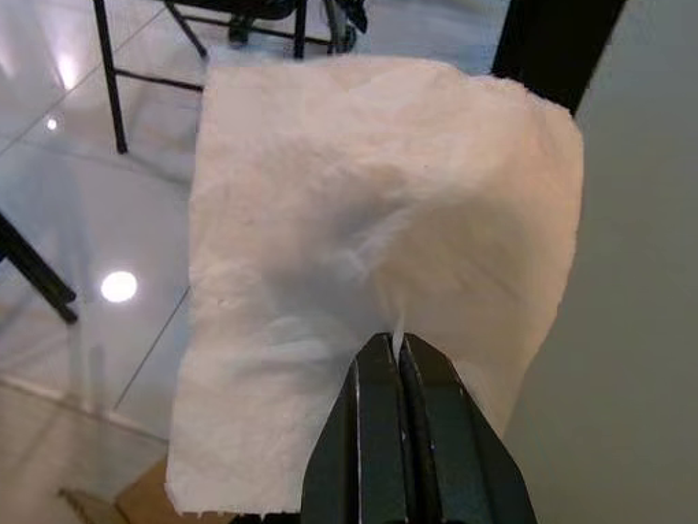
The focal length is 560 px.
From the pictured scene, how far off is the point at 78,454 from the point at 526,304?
33.91 inches

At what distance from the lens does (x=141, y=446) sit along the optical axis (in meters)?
0.816

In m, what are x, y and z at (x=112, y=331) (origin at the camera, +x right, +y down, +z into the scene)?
(-0.396, 0.118, 0.933)

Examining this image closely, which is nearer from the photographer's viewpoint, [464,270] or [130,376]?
[464,270]

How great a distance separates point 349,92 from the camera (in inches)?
4.23

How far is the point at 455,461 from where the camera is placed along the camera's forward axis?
7.3cm

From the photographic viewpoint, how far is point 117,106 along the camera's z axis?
1143mm

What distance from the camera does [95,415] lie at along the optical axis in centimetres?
84.3

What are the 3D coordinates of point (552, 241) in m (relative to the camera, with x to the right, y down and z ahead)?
(0.042, -0.004, 0.115)

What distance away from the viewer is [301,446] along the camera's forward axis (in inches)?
4.30

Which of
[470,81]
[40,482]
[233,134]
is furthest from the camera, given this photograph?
[40,482]

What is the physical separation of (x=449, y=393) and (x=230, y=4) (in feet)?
3.190

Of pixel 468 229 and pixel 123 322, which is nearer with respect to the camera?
pixel 468 229

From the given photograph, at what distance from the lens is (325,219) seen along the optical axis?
11.4 centimetres

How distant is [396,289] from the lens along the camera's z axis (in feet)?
0.364

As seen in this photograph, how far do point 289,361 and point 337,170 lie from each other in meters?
0.040

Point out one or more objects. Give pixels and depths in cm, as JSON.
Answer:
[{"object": "white paper", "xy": [368, 286], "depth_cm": 11.2}]
